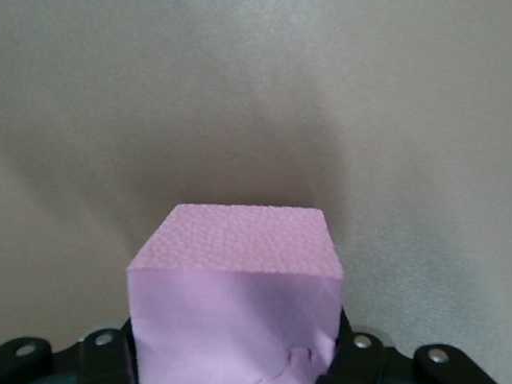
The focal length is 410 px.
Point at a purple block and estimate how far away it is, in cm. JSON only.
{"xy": [236, 286], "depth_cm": 10.9}
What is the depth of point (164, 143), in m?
0.170
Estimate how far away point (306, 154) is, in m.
0.168
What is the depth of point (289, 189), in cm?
17.1
